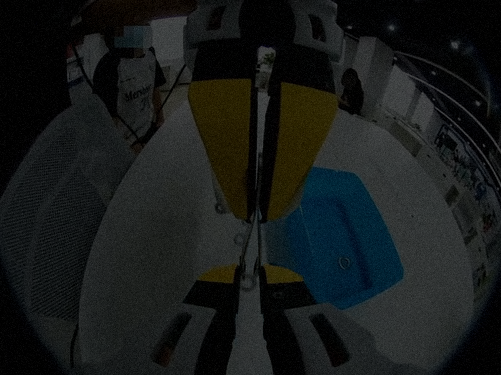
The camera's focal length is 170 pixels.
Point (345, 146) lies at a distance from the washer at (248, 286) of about 0.43m.
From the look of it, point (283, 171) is 0.05m from the camera.
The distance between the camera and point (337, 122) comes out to 0.55m.
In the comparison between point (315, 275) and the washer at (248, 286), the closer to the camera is point (315, 275).
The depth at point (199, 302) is 0.06m.
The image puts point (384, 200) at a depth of 0.27m.
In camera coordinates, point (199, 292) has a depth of 0.07m.
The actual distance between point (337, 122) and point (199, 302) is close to 0.68m.
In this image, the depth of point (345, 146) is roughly 0.40m.
